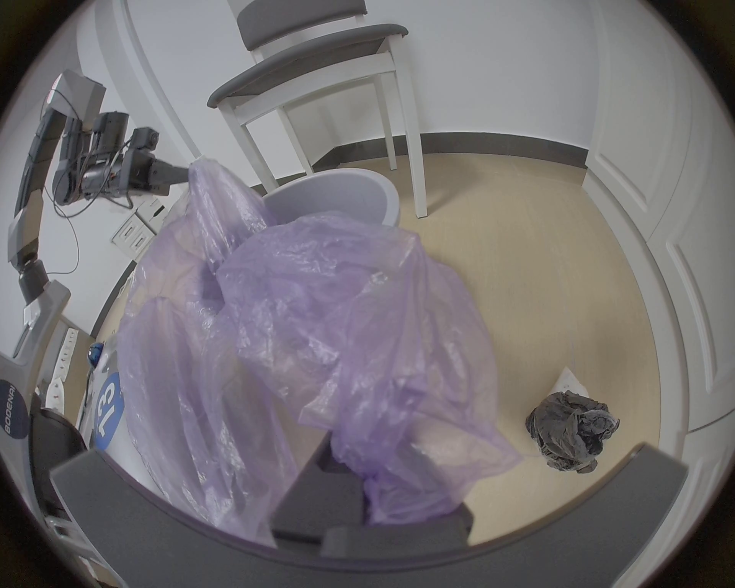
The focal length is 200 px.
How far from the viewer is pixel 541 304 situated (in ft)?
0.95

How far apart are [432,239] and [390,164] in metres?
0.47

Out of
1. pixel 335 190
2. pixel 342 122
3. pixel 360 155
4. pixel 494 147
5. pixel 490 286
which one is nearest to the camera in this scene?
pixel 335 190

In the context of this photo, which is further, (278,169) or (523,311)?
(278,169)

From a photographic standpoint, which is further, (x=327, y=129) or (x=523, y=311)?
(x=327, y=129)

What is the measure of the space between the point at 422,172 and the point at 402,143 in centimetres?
52.4

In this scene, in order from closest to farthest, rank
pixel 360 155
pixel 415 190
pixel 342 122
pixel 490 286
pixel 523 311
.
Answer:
pixel 523 311 → pixel 490 286 → pixel 415 190 → pixel 342 122 → pixel 360 155

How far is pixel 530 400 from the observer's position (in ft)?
0.72

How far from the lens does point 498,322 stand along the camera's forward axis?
301mm

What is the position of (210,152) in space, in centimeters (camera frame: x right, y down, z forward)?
(-80.4, -72.5, 70.0)

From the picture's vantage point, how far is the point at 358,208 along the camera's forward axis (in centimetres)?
24.2

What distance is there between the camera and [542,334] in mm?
265

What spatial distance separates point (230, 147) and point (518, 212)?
45.69 inches

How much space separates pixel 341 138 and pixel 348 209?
2.778 feet

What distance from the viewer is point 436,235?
45.1cm

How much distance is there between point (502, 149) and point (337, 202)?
2.809ft

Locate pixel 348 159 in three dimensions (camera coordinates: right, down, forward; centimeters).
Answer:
(-9.7, -68.1, 87.8)

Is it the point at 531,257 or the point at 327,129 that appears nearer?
the point at 531,257

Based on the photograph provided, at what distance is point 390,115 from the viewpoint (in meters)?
0.66

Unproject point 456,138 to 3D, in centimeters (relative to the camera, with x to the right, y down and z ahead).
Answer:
(37.2, -65.4, 65.4)

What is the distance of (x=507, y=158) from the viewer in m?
0.61

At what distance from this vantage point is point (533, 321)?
0.28 m

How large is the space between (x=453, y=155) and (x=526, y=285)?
2.240 ft
